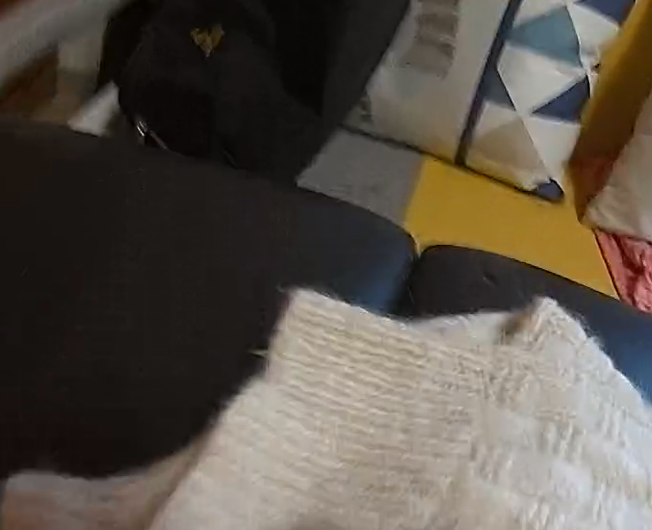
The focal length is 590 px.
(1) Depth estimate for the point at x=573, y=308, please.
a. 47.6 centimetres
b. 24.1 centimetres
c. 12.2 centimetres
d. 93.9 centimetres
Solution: b
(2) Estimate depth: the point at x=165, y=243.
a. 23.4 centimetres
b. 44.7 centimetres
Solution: a
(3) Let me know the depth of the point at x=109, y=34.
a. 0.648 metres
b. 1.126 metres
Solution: a
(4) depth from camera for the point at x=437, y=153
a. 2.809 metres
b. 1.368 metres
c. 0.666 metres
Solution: c
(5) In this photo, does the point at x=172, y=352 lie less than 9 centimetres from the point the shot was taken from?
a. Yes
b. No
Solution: b
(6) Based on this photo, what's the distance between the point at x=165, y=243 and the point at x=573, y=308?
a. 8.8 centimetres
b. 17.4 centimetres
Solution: b
